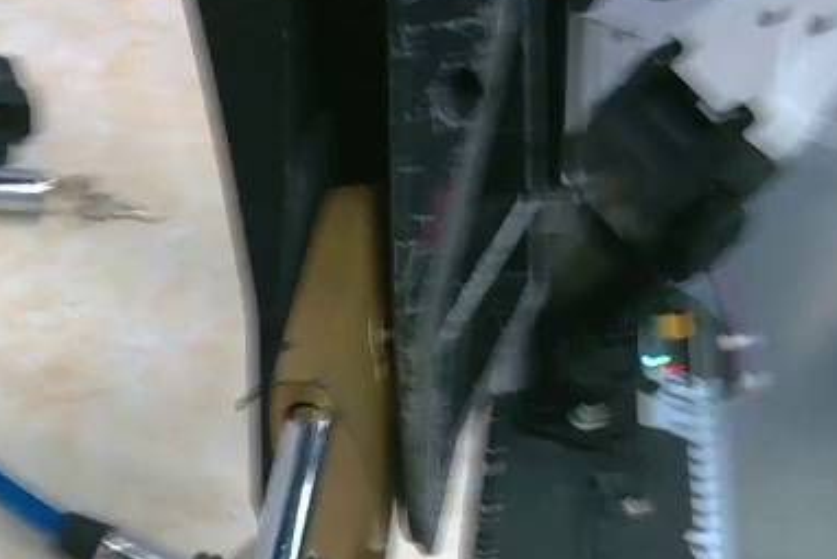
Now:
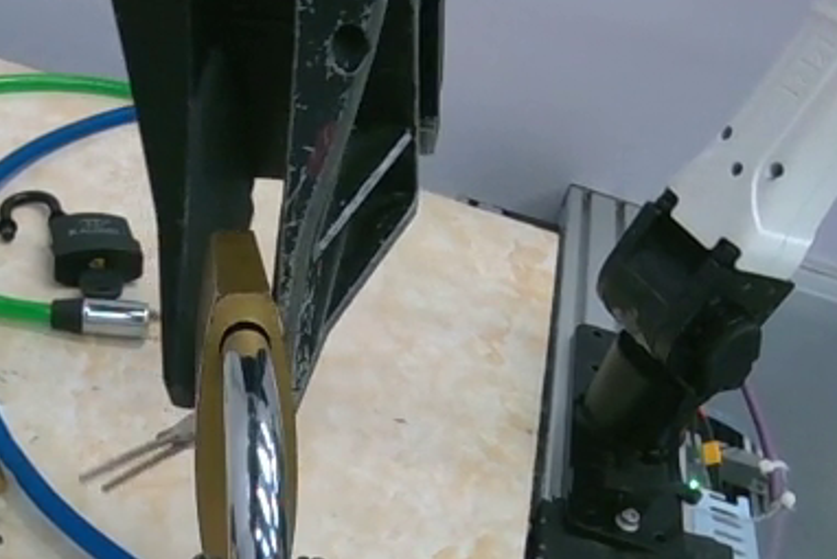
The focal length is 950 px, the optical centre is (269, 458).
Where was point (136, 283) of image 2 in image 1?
[25, 146]
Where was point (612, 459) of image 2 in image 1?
[567, 345]
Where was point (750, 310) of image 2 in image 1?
[743, 189]
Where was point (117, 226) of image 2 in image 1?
[1, 71]
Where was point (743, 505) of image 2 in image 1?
[702, 388]
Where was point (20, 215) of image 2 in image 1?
out of view
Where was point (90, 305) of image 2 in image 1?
out of view
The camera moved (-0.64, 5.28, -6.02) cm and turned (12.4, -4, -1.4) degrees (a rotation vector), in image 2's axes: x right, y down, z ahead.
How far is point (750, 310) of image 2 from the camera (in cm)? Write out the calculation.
In image 1: (743, 189)
Lens distortion: small
With the camera's turn undone = (743, 189) rotated by (-12.4, 4, 1.4) degrees = (814, 408)
Shift in y = 408 - 310 = 98 px
Pixels from centre = 408 - 458 = -50 px
Depth = (focal length × move down - pixels from centre × move ahead) / shift = (950 × 5.28 - (-50) × (-6.02)) / 98 = (5016 - 301) / 98 = 4715 / 98 = 48.1 cm
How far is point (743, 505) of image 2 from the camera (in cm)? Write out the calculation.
In image 1: (702, 388)
Lens distortion: small
With the camera's turn undone = (702, 388) rotated by (-12.4, 4, 1.4) degrees = (788, 608)
Shift in y = 608 - 505 = 103 px
Pixels from centre = 608 - 458 = 150 px
Depth = (focal length × move down - pixels from centre × move ahead) / shift = (950 × 5.28 - 150 × (-6.02)) / 103 = (5016 - (-903)) / 103 = 5919 / 103 = 57.5 cm
